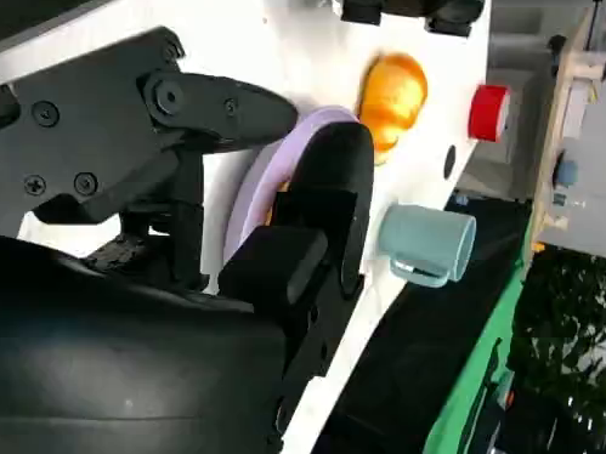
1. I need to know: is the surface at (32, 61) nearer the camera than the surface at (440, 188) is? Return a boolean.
True
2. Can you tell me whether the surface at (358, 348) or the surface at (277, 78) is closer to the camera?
surface at (277, 78)
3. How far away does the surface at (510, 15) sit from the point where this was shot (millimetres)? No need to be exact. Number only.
2242
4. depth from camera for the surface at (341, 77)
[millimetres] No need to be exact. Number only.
390
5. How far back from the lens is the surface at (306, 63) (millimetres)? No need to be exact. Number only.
338
